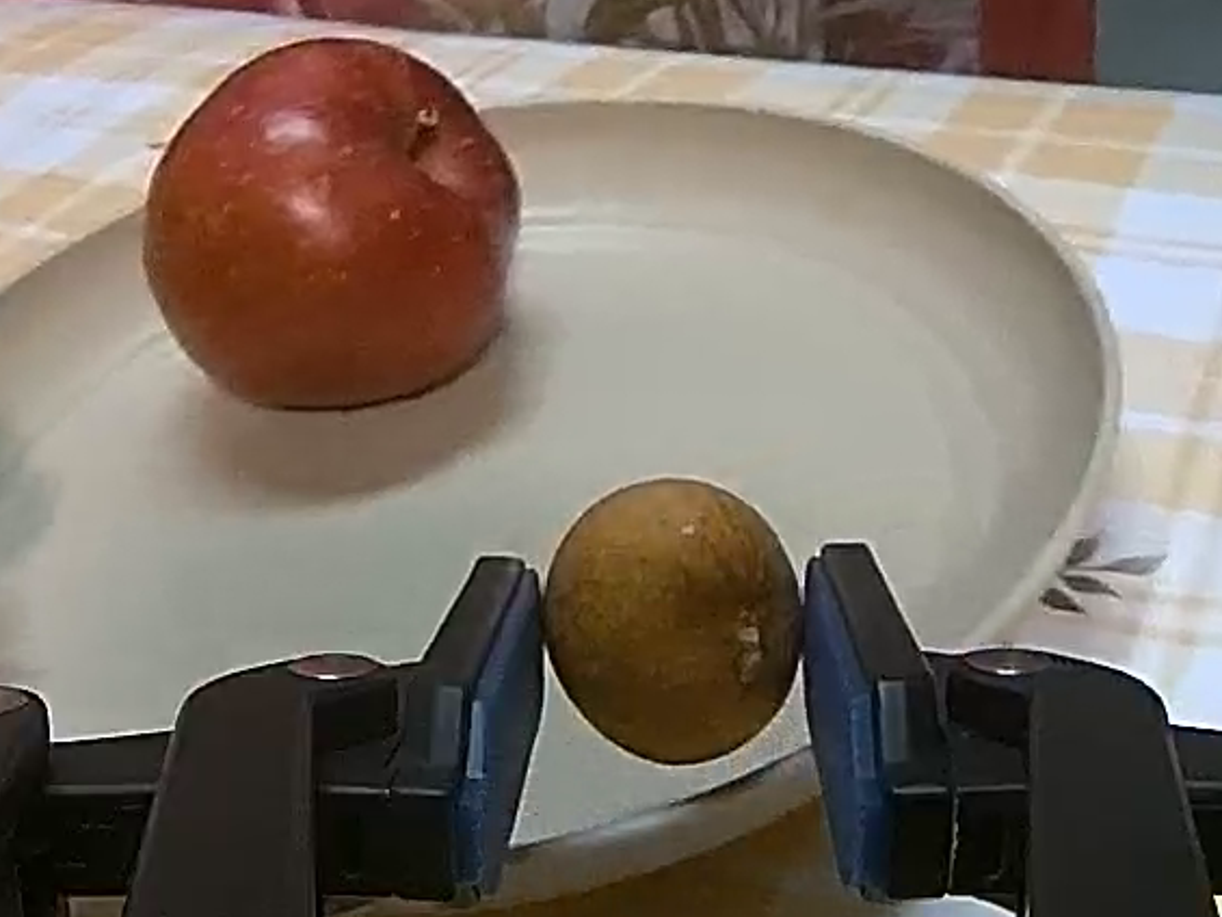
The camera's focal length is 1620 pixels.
<question>Shove the apple toward the dark brown round fruit at (x=667, y=593): does it go left or right in this picture?</question>
<answer>right</answer>
<question>Assuming the lens faces north, is the dark brown round fruit at (x=667, y=593) east or west of the apple?</question>
<answer>east</answer>
<question>If you cropped rows off the top of the photo one at a time, which of the dark brown round fruit at (x=667, y=593) or the apple would disappear first?</question>
<answer>the apple</answer>
<question>Does the dark brown round fruit at (x=667, y=593) fall short of being as close to the camera as the apple?</question>
<answer>no</answer>
